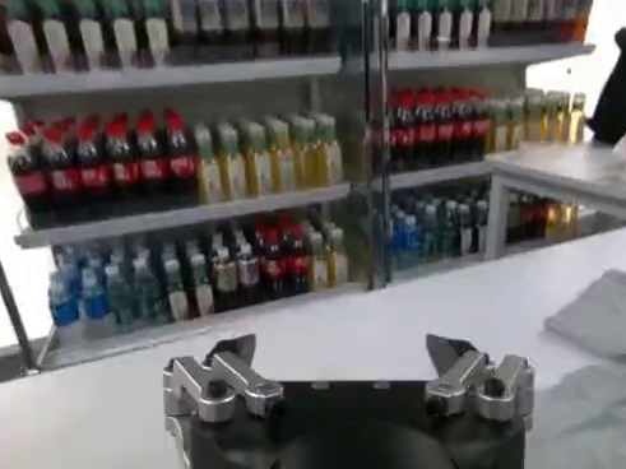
Depth reading at the spot at pixel x=622, y=381 (cm)? Tell me briefly.
Estimated at 33.9 centimetres.
Next: the spot at pixel x=514, y=129 or the spot at pixel x=41, y=177, which is closer to the camera? Answer in a sentence.
That's the spot at pixel x=41, y=177.
camera to the spot at pixel x=316, y=266 distance pls
Use cm. Answer in a sentence.
The depth is 133.1 centimetres.
The spot at pixel x=323, y=363 closer than the spot at pixel x=103, y=189?
yes
Give the 3D distance separating the spot at pixel x=323, y=363 and the spot at pixel x=622, y=381. Use cm. Answer in a sentence.
I get 25.1 centimetres.
How far do you reckon the spot at pixel x=316, y=266 is from the spot at pixel x=14, y=268 (cm)? Tell me briefly.
121.6 centimetres
Could you estimate how far the spot at pixel x=14, y=268 is from the camera (cm)? Tell me briefly.
163.9 centimetres from the camera.
